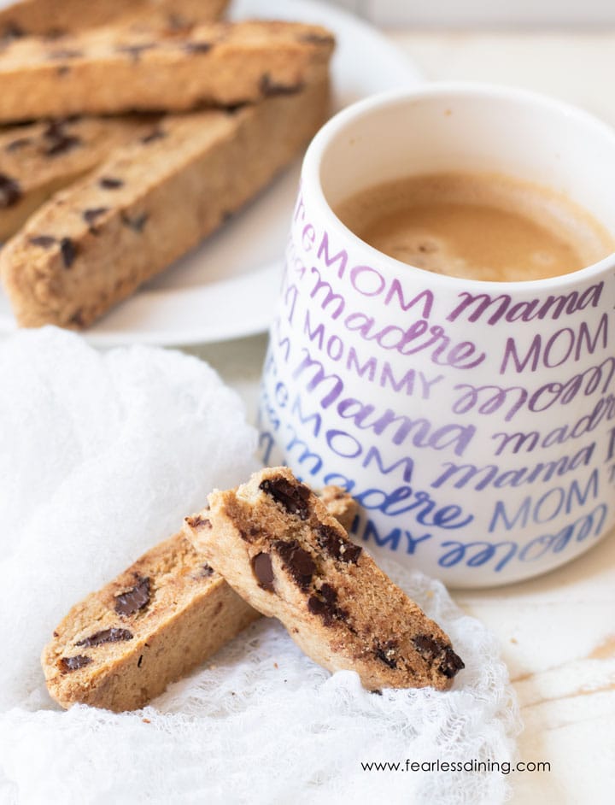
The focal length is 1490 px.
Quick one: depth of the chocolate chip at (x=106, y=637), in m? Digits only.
0.34

